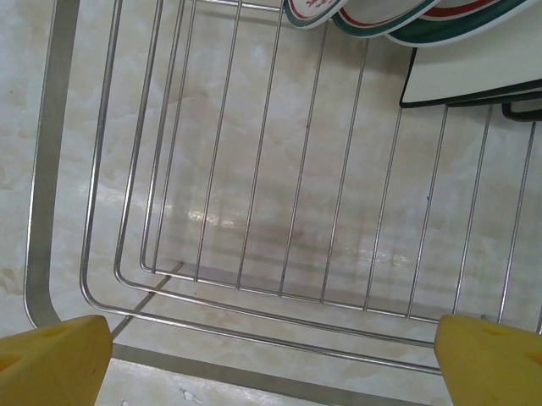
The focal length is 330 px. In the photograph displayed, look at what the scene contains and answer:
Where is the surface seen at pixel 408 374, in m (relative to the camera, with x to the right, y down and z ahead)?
(0.105, 0.129, 0.253)

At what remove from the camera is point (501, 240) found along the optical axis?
0.813 ft

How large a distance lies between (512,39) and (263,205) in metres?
0.18

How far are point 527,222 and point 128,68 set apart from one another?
0.33 metres

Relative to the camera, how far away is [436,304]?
251mm

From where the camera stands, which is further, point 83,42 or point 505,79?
point 83,42

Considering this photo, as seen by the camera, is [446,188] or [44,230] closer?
[44,230]

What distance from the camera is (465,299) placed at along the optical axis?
0.25 metres

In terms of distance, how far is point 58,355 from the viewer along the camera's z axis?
0.07 metres

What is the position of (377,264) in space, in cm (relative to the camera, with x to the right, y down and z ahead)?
(8.1, 4.4, 25.3)

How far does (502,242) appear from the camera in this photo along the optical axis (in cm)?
24.8

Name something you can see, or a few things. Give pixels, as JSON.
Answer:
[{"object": "rectangular silver wire dish rack", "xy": [221, 126]}]

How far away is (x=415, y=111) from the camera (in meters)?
0.25

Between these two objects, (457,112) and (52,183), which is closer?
(52,183)

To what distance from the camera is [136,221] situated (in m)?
0.26

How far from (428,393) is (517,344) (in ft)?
0.73

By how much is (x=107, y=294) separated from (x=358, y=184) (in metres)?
0.21

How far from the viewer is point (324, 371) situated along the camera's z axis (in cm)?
25.6
